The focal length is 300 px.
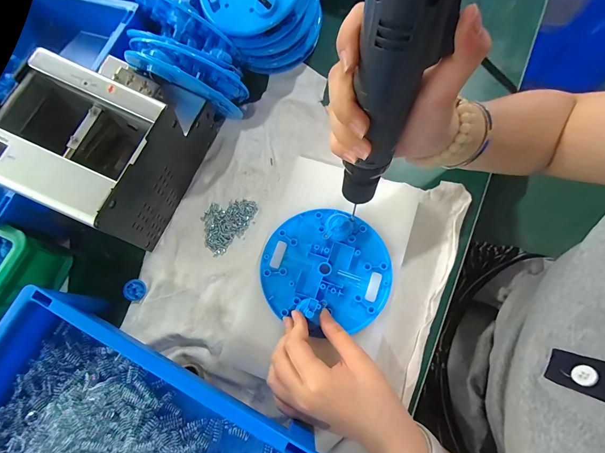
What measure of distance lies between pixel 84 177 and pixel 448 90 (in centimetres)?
27.6

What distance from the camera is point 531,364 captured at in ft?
0.749

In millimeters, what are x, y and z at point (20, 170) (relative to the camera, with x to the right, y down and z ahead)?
(-231, -46, 235)

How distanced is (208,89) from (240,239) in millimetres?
168

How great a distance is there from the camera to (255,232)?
0.371 meters

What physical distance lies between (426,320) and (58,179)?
1.223ft

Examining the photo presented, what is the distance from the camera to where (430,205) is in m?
0.375

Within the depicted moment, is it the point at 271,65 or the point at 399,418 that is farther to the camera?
the point at 271,65

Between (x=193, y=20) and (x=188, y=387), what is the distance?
37.1 cm

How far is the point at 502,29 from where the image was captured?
17.68 inches

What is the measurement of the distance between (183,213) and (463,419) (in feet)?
1.367

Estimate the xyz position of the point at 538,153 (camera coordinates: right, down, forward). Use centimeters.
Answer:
(22.5, -6.9, 30.6)

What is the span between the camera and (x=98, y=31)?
43.4 cm

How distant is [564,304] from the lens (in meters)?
0.225

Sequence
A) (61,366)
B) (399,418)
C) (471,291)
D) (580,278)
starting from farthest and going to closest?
1. (471,291)
2. (61,366)
3. (399,418)
4. (580,278)

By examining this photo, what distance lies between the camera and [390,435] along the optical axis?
0.799 feet

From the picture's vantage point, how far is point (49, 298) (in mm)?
269

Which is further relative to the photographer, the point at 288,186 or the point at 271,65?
the point at 271,65

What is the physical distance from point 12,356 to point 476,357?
1.614 ft

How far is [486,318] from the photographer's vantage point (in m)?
0.369

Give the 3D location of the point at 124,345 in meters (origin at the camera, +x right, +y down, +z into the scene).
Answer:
(-0.157, 0.105, 0.254)

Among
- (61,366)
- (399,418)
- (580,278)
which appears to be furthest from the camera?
(61,366)
